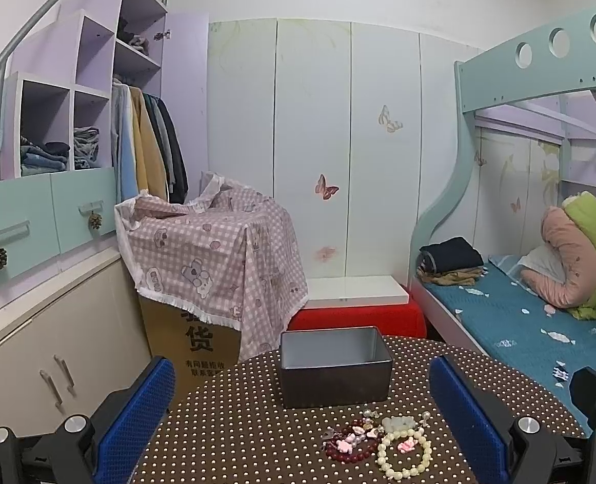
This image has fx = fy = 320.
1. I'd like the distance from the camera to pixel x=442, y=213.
Close to 66.2 in.
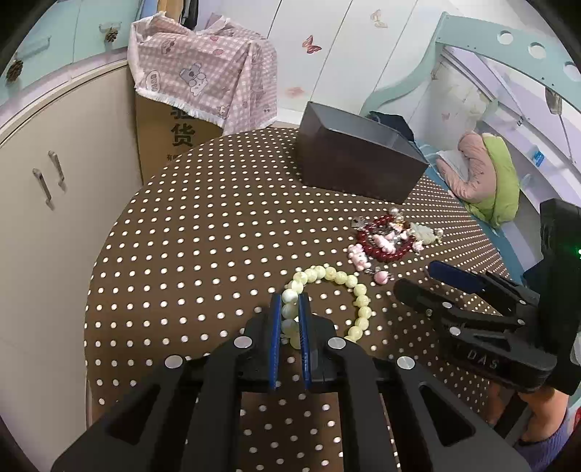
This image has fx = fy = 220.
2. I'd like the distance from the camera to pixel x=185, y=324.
Close to 4.5 in.
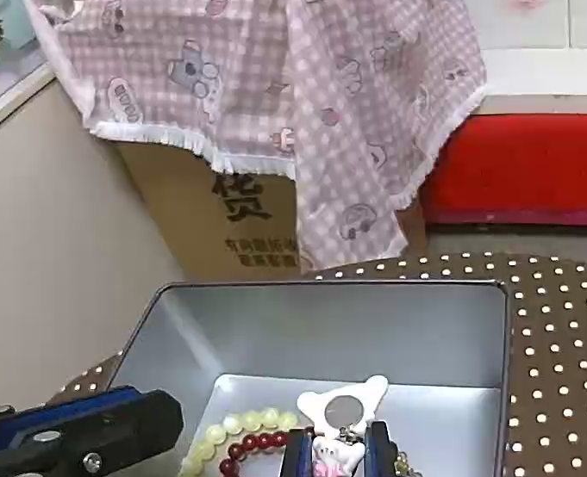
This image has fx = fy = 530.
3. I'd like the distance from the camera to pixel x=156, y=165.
Close to 37.7 in.
